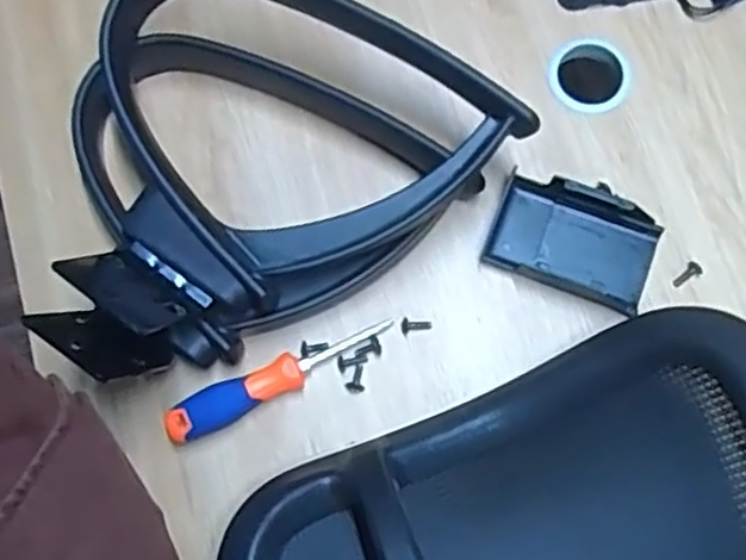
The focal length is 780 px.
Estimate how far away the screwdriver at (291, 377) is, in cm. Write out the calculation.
Opposite edges: (167, 432), (392, 319)
Actual size across the line of sight ≈ 19.0 cm
Apparent size = sqrt((392 - 167)^2 + (432 - 319)^2) = 252 px
Depth = focal length * actual size / apparent size = 780 * 19.0 / 252 = 58.8 cm
